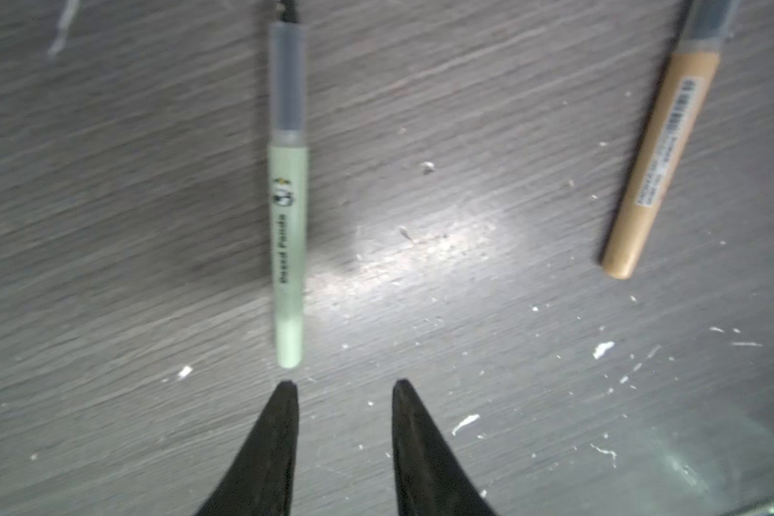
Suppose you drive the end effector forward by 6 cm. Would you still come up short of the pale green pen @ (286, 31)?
No.
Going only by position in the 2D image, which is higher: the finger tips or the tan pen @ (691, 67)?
The tan pen @ (691, 67) is higher in the 2D image.
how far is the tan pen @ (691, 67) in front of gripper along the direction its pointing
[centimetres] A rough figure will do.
Looks like 5 cm.
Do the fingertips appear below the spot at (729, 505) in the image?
No.
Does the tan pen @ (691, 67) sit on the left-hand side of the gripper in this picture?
No.
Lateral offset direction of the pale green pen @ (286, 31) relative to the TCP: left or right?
Left!
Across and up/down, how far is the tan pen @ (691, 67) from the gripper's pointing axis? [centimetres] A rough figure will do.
It's 12 cm right and 8 cm up in the gripper's frame.
